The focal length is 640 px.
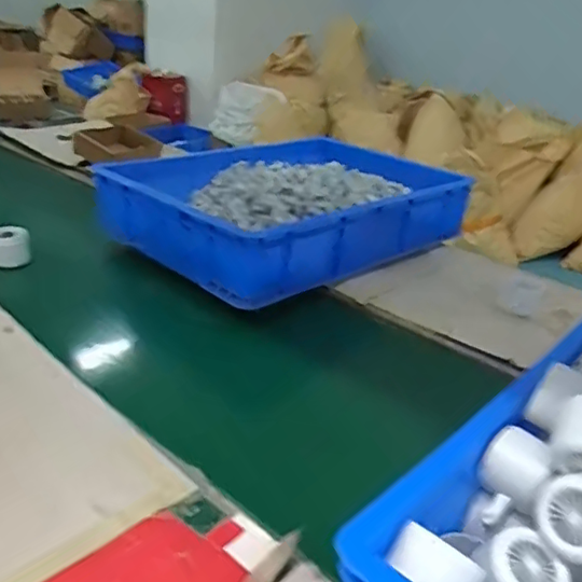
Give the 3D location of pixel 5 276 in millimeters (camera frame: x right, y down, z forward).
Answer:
(-463, -24, 1045)

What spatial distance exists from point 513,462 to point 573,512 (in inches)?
3.12

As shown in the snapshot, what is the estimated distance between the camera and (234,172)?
123.9 cm

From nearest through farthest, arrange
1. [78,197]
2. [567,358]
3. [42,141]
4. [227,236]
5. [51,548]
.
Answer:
[51,548] → [567,358] → [227,236] → [78,197] → [42,141]

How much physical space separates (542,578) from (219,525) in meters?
0.269

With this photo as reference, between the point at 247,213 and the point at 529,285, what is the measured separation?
1.548ft

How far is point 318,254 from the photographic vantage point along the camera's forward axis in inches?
38.16

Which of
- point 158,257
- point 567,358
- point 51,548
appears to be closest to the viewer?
point 51,548

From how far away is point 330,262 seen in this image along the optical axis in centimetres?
99.5

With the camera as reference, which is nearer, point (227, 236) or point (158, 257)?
point (227, 236)

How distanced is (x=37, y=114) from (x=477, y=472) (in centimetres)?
173.5

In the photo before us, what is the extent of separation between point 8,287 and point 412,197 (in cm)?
69.2

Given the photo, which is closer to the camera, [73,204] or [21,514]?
[21,514]

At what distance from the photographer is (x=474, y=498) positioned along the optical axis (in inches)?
21.40

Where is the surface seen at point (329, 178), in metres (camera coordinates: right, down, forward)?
(0.065, -0.191, 1.081)

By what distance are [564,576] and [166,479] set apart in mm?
351

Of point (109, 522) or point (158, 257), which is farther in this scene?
point (158, 257)

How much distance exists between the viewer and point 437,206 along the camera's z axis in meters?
1.164

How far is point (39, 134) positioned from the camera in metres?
1.697

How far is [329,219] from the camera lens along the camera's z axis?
3.175 ft

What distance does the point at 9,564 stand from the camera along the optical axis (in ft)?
1.728

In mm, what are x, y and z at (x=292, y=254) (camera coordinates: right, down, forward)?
(2, -53, 931)

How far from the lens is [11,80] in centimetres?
238.0
